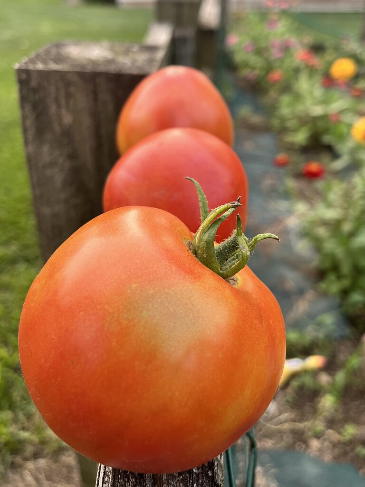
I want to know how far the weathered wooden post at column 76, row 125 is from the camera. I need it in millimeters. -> It's roughly 389 mm from the lens.
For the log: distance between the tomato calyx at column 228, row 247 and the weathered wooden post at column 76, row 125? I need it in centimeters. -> They're about 18.1 cm apart.
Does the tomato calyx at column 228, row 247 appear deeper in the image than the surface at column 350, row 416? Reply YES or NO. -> NO
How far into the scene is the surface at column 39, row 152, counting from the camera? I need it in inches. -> Looks like 15.4 in.
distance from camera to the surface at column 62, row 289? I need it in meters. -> The depth is 0.222 m.
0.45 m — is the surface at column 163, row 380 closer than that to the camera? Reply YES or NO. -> YES
